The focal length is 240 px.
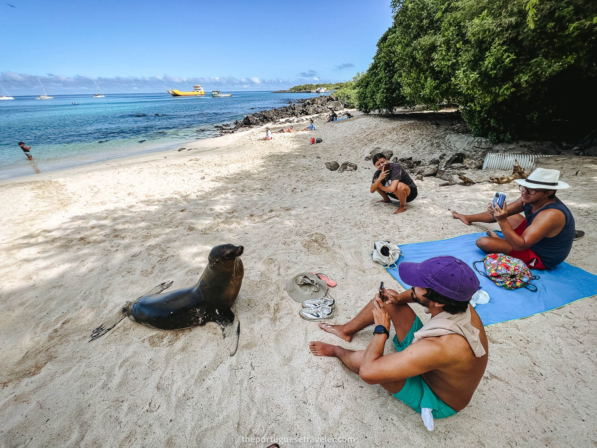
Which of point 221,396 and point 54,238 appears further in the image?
point 54,238

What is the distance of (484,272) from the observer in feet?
11.5

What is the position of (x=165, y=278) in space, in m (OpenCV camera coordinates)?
(-2.18, 0.90, 3.94)

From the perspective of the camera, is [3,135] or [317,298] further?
[3,135]

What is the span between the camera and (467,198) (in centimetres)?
586

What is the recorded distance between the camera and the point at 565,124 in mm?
8039

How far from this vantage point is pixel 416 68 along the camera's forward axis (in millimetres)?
10070

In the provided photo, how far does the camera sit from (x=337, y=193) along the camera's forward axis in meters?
7.11

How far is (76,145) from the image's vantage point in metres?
18.3

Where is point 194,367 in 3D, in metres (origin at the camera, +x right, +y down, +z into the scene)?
(-1.11, 1.54, 2.57)

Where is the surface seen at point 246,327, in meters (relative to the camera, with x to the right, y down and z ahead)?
(-0.66, 1.30, 3.02)

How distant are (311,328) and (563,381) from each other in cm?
241

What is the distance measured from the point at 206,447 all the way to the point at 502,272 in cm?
396

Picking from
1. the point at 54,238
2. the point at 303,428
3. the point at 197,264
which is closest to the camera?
the point at 303,428

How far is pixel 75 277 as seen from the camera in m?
4.13

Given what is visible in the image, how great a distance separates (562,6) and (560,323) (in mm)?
7181

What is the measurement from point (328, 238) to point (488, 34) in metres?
7.35

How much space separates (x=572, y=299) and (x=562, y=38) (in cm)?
667

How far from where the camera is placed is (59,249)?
4910 mm

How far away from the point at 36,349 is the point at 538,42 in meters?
11.5

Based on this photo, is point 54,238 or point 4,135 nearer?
point 54,238

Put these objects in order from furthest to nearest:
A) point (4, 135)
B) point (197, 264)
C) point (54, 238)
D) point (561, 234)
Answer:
point (4, 135)
point (54, 238)
point (197, 264)
point (561, 234)

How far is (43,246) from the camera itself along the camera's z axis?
5016 millimetres
